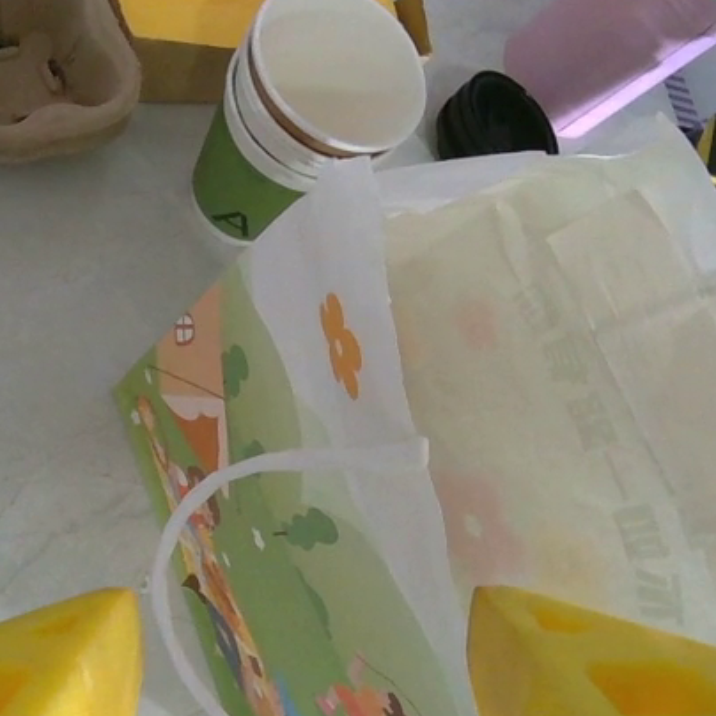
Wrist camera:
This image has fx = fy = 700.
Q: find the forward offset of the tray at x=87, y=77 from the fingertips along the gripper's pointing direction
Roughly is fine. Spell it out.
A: Thirteen inches.
